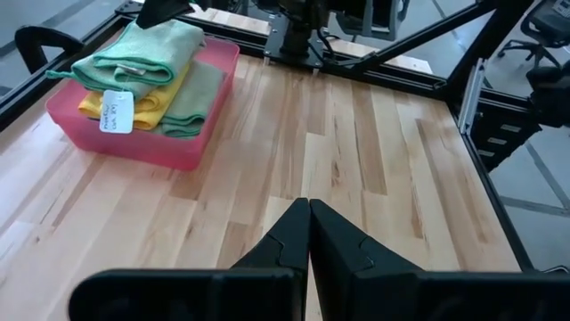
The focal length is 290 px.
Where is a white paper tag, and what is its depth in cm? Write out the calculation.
Location: (118, 108)
Opposite edges: (115, 133), (119, 92)
Size in pixels = √((119 − 115)² + (133 − 92)²) = 41 px
Real size ≈ 4.8 cm
Distance from the camera = focal length × real size ÷ size in pixels = 290 × 4.8 ÷ 41 = 34.0 cm
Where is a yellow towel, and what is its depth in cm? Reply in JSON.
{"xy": [151, 107], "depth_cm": 36.6}
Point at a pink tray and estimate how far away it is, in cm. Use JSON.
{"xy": [175, 152], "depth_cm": 36.1}
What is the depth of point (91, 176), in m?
0.360
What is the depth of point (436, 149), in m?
0.528
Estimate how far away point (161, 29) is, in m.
0.424
